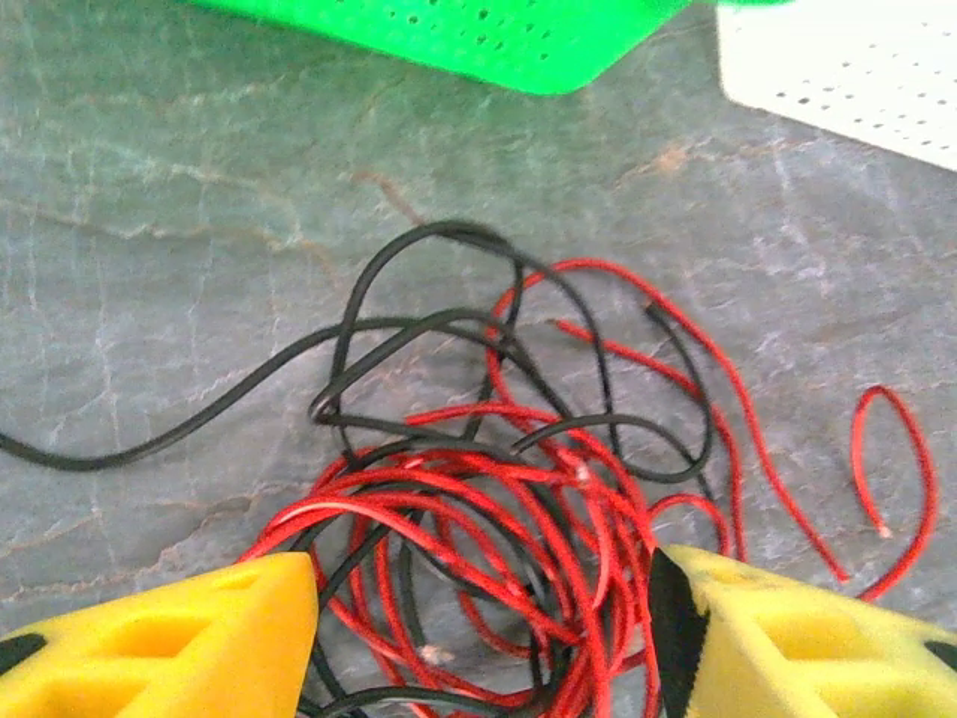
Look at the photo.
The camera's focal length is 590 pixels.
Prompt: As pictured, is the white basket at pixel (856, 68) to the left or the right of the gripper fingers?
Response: Right

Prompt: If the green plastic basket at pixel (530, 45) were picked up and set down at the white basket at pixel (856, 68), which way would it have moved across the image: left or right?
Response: Right

